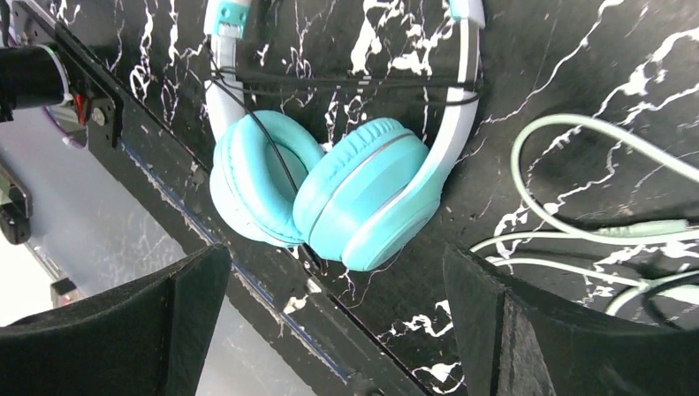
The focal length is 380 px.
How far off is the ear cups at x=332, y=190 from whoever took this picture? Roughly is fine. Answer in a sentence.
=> The camera is separated from the ear cups at x=332, y=190 by 18 cm.
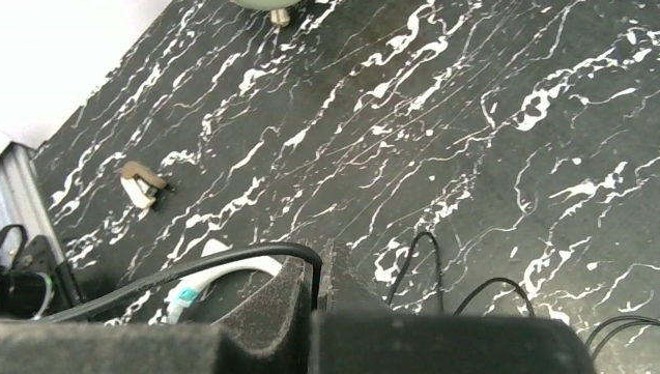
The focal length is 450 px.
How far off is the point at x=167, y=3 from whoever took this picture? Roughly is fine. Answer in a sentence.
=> The camera is separated from the point at x=167, y=3 by 73 cm.
